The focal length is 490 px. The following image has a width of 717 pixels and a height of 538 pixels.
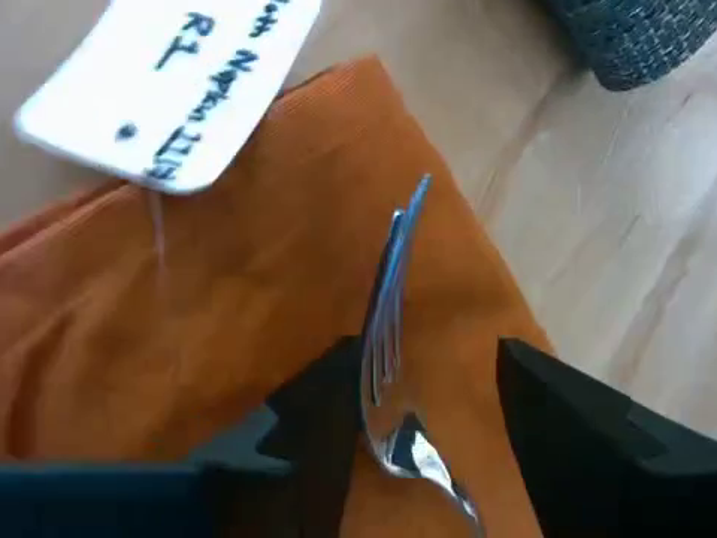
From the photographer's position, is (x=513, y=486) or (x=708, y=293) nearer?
(x=513, y=486)

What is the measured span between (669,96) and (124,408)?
0.203 metres

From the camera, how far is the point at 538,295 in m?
0.148

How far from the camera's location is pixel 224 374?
0.325 feet

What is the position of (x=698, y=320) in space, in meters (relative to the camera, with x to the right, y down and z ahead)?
(0.143, 0.022, 0.194)

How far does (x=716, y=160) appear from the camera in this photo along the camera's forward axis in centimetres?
19.4

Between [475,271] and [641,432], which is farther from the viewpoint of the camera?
[475,271]

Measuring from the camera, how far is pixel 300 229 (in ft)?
0.346

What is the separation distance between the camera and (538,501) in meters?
0.081

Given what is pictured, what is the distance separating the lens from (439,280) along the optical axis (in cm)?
12.0

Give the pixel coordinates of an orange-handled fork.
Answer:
[383, 323]

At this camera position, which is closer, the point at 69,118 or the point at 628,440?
the point at 628,440

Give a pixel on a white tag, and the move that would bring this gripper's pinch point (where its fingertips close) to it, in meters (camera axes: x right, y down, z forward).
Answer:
(171, 90), offset (-0.051, -0.054, -0.016)

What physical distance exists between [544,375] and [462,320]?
44mm

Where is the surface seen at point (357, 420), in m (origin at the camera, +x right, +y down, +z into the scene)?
(0.000, 0.029, 0.093)

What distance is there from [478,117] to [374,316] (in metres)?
0.065

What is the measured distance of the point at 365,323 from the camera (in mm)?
111

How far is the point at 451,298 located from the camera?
0.402ft

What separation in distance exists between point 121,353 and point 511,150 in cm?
11.3
